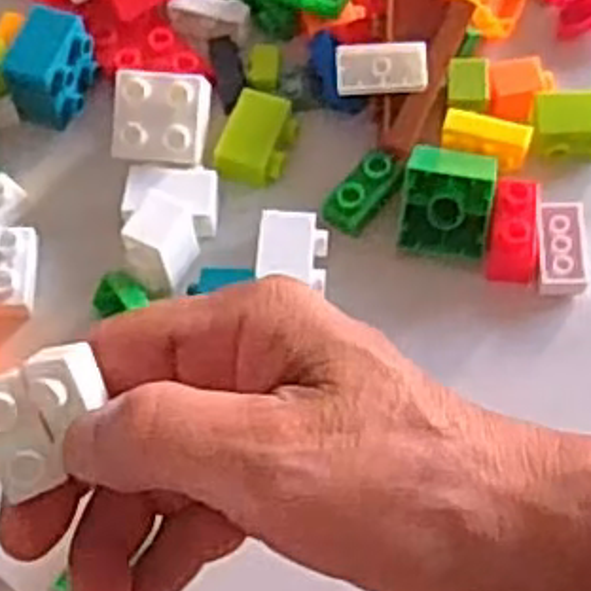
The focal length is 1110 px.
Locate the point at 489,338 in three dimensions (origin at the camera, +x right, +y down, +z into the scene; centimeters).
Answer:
(6.9, 1.5, 39.3)

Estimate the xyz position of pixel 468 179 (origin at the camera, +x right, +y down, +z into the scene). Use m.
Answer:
(0.061, -0.041, 0.388)

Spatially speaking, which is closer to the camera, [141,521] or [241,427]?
[241,427]

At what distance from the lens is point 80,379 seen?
0.923 ft

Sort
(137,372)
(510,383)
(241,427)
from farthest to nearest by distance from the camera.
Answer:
(510,383) → (137,372) → (241,427)

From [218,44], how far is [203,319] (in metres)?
0.193

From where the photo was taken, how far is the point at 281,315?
275 millimetres

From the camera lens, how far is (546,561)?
267 mm

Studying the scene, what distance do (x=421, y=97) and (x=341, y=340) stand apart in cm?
16.6

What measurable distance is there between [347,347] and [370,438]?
26mm

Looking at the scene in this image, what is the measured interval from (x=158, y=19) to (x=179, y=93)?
0.051 meters

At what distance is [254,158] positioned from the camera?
0.410 m

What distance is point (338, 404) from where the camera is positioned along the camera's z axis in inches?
10.15

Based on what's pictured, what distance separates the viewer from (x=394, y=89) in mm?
402

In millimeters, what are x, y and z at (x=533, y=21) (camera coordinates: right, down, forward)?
(96, -110, 449)

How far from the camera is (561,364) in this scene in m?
0.387

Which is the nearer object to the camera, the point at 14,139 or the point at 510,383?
the point at 510,383

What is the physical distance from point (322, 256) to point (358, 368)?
0.440 feet

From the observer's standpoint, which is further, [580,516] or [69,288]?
[69,288]

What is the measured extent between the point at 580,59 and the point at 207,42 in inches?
5.86

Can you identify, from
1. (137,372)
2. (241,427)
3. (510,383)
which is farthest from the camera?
(510,383)

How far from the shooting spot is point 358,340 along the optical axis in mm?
275

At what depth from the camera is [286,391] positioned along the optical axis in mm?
264
